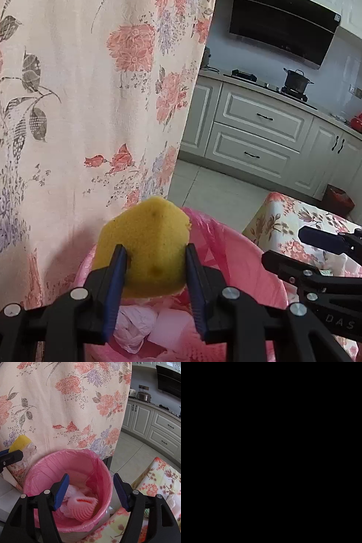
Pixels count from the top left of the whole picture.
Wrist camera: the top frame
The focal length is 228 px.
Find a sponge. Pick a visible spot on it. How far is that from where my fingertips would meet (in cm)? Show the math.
Where the fingertips would meet: at (154, 255), depth ≈ 13.1 cm
Sponge: at (152, 248), depth ≈ 10.9 cm
Forward = object depth - fingertip depth = 10.9 - 13.1 = -2.2 cm
Right of the fingertips ≈ -0.1 cm
Down from the fingertips ≈ -0.9 cm
Straight-line distance = √(forward² + right² + down²) = √((-2.2)² + (-0.1)² + (-0.9)²) = 2.4 cm
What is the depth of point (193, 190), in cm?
159.6
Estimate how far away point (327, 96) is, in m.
1.521
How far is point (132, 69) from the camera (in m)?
0.240
